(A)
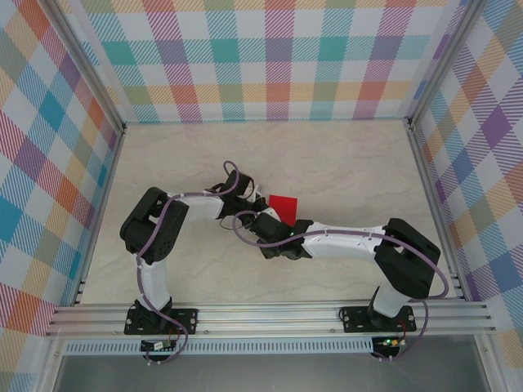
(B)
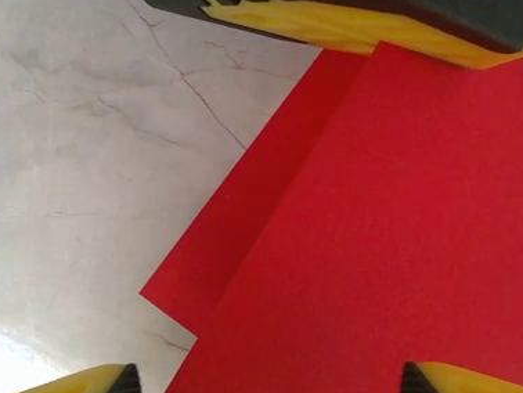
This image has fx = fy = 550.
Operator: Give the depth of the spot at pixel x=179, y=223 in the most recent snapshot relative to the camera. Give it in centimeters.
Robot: 13.5 cm.
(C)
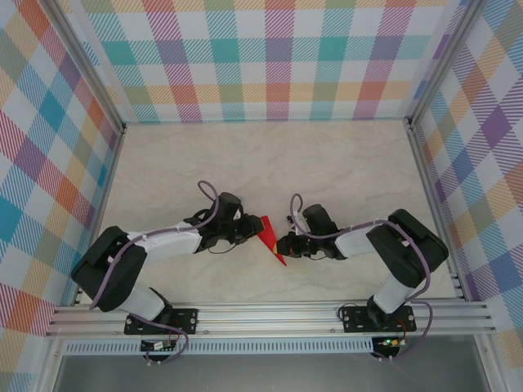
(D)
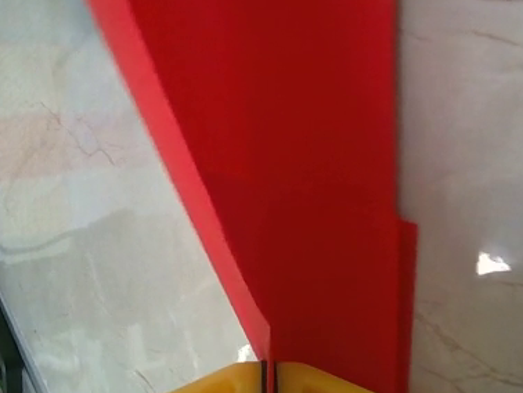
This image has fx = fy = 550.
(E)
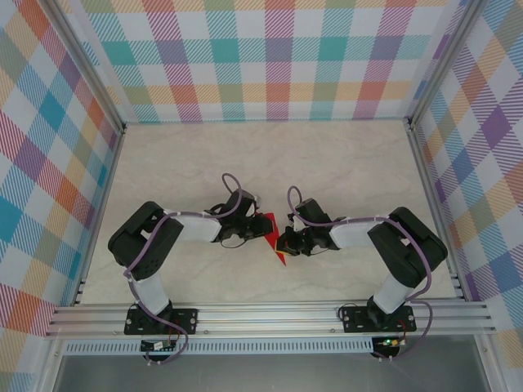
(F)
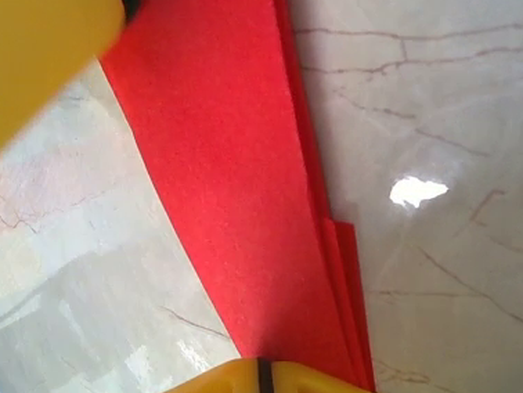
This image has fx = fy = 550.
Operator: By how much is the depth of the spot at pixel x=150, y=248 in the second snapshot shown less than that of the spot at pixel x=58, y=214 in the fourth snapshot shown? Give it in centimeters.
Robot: 8.5 cm.
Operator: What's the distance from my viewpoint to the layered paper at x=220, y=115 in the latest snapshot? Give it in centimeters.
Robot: 7.7 cm.
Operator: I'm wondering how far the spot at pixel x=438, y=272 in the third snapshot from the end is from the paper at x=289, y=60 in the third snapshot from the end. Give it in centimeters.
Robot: 3.7 cm.
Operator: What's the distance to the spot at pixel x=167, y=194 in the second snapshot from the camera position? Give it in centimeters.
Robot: 13.5 cm.
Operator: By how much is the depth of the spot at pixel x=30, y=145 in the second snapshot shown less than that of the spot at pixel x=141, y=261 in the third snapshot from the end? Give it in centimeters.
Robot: 2.4 cm.
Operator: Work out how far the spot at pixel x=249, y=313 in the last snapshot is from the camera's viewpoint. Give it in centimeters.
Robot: 9.1 cm.
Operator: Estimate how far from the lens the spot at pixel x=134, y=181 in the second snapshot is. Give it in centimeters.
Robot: 13.5 cm.
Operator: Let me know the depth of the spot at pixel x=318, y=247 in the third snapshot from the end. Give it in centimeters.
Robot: 8.2 cm.
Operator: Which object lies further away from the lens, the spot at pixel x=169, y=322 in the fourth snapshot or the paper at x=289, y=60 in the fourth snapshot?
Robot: The spot at pixel x=169, y=322 in the fourth snapshot.
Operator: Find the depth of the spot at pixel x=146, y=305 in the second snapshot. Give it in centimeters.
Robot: 13.5 cm.
